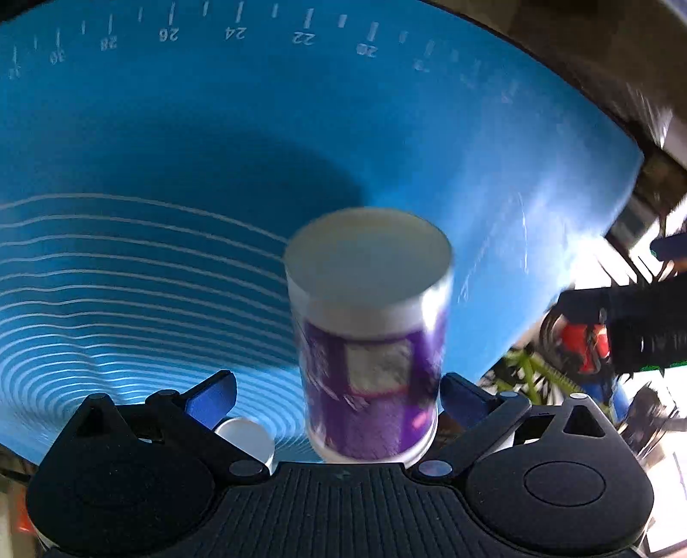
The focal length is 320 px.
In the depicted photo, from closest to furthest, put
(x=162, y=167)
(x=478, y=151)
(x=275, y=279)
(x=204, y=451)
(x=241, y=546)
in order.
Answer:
(x=241, y=546) < (x=204, y=451) < (x=162, y=167) < (x=478, y=151) < (x=275, y=279)

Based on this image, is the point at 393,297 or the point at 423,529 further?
the point at 393,297

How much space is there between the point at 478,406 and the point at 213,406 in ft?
0.312

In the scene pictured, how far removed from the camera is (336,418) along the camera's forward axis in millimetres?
111

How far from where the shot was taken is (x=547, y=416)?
7.5 centimetres

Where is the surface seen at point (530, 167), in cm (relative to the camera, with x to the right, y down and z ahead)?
(8.7, -6.2, 12.1)

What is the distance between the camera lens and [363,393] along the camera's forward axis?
4.02 inches

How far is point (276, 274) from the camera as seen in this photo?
135 millimetres

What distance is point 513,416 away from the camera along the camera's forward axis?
0.248 ft

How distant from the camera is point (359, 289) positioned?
83mm

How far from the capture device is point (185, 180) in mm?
94

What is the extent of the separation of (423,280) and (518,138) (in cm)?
8.7

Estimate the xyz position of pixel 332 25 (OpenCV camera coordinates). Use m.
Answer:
(-0.003, -0.082, 0.070)

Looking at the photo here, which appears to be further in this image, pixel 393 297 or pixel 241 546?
pixel 393 297

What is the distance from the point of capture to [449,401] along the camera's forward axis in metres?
0.120

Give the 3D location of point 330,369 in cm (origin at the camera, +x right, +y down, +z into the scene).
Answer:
(-0.4, 2.1, 10.0)

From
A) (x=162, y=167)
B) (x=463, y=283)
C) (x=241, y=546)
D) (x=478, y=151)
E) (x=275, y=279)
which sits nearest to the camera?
(x=241, y=546)

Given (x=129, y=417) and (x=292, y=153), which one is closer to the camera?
(x=129, y=417)

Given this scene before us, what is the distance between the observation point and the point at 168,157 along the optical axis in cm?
8.7

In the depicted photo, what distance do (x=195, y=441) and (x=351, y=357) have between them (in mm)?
51

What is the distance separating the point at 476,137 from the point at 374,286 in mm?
79

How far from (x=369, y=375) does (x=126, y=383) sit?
0.529 ft

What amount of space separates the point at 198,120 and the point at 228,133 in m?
0.011
